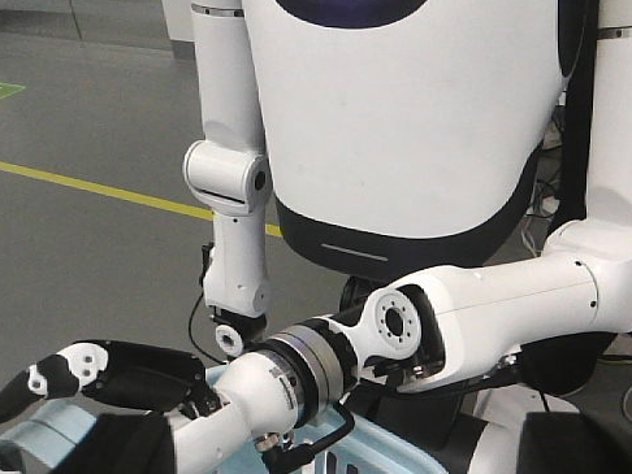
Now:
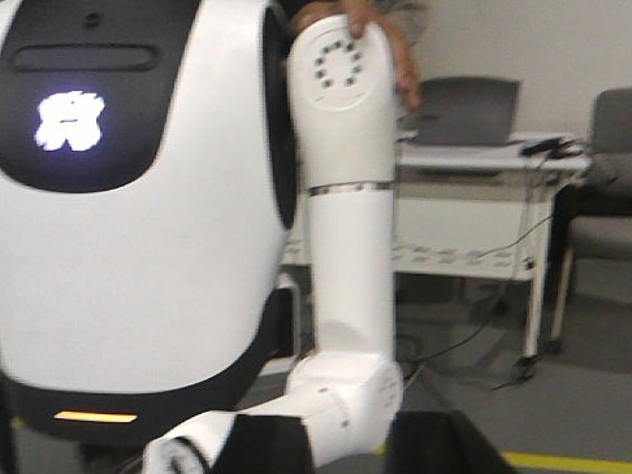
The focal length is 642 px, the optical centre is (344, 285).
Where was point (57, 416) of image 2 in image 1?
[318, 244]
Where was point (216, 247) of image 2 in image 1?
[485, 94]
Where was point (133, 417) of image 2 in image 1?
[384, 258]
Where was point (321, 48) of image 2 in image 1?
out of view
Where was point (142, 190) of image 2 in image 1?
[413, 27]
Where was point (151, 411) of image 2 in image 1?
[401, 255]
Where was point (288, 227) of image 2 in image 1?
[566, 75]
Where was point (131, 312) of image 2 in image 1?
[392, 157]
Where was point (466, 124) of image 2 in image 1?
out of view
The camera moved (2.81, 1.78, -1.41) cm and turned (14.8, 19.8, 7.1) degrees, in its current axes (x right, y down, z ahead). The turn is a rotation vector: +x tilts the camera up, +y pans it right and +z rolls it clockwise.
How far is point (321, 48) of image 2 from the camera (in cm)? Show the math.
Match in image 1: out of view, so can't triangulate
Depth ≈ 57.5 cm
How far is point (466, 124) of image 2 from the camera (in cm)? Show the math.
Match in image 1: out of view, so can't triangulate
Depth ≈ 218.4 cm
